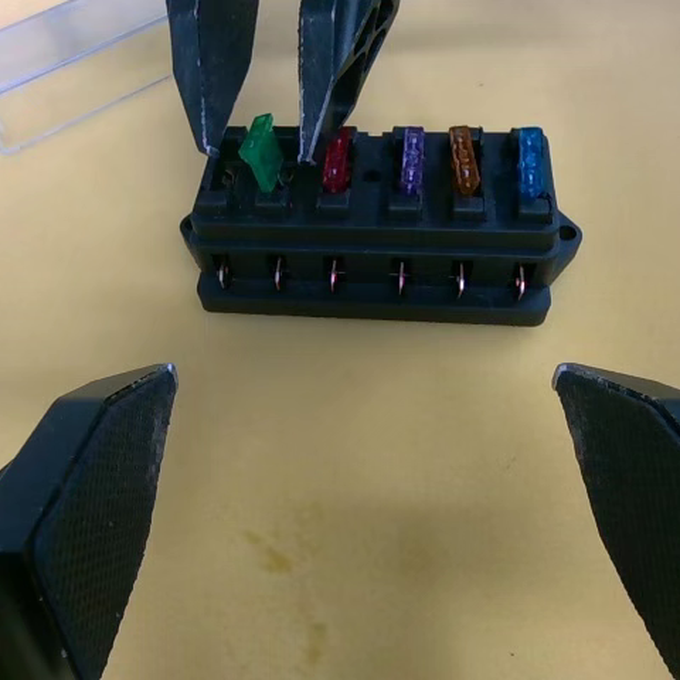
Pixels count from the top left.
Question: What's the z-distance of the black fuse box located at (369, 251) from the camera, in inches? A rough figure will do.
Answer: 6 inches

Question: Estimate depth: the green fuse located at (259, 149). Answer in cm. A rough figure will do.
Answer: 14 centimeters

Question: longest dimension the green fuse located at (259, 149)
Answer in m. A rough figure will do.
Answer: 0.02 meters

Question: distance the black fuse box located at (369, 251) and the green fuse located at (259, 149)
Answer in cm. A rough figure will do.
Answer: 4 centimeters

